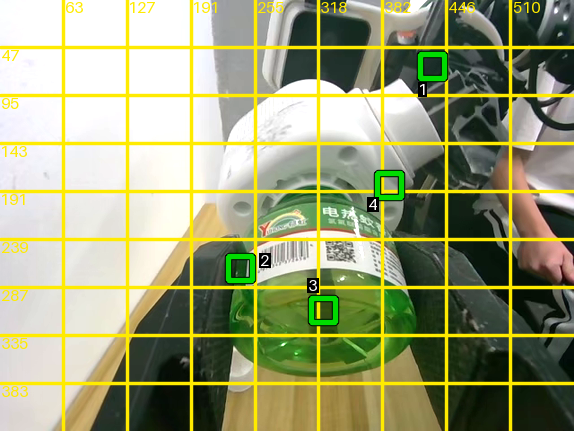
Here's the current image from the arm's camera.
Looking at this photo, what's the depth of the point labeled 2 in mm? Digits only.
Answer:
82
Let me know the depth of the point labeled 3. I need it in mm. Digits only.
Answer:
72
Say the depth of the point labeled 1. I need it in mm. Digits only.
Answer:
152
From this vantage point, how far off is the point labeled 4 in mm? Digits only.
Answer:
104
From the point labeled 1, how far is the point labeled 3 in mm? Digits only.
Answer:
130
